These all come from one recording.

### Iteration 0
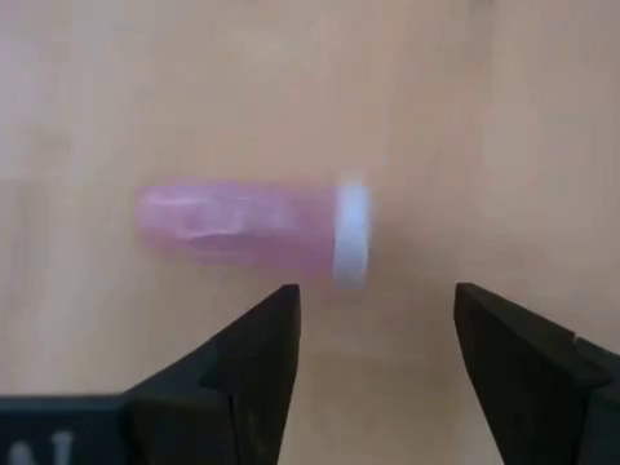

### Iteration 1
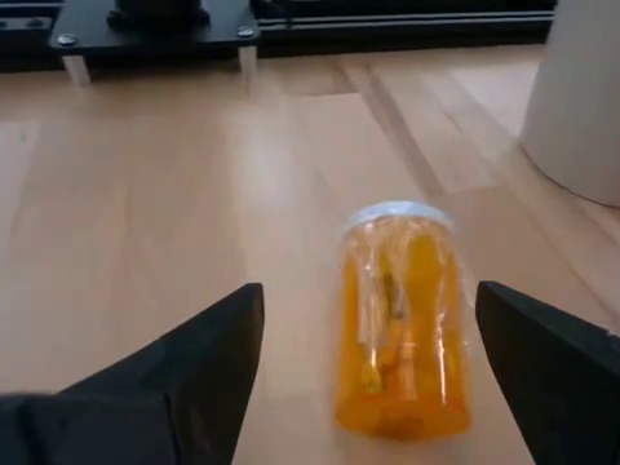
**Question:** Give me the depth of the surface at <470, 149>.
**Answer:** 24.2 centimetres.

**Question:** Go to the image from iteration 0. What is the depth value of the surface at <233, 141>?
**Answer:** 14.1 centimetres.

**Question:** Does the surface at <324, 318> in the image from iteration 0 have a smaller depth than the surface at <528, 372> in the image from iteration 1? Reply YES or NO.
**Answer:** NO.

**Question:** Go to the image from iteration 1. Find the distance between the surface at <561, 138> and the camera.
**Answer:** 20.7 centimetres.

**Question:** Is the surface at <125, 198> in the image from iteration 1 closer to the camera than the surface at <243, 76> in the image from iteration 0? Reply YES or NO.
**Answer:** NO.

